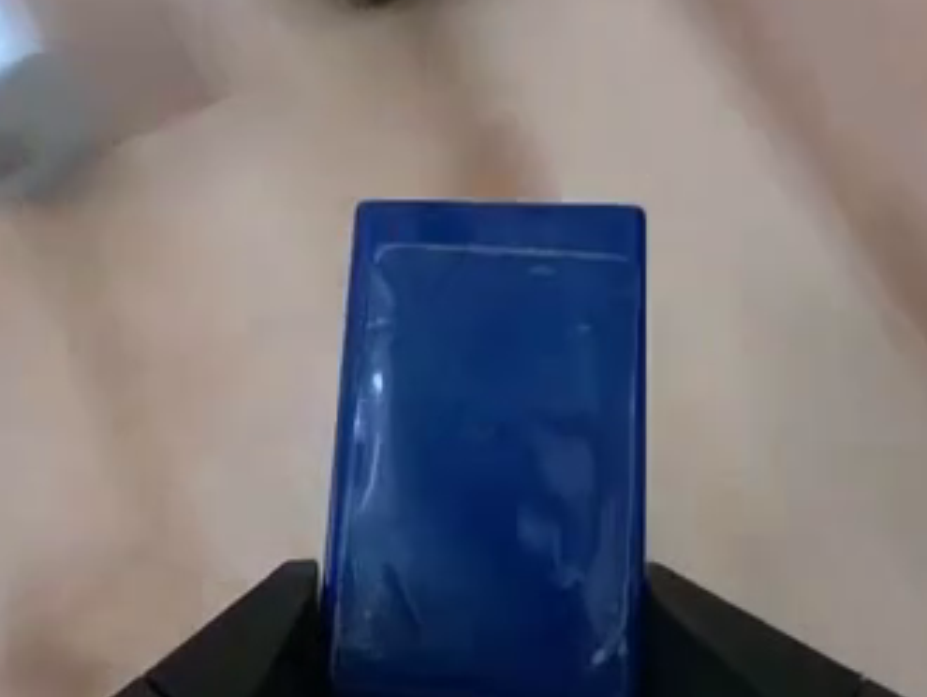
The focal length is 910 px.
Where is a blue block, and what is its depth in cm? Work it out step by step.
Location: (484, 535)
Endpoints: (336, 470), (642, 480)
Apparent size = √((642 − 336)² + (480 − 470)²) = 306 px
Real size ≈ 3.3 cm
Depth = focal length × real size ÷ apparent size = 910 × 3.3 ÷ 306 = 9.8 cm
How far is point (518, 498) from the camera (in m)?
0.099
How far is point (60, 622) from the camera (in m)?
0.154
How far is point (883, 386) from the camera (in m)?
0.150
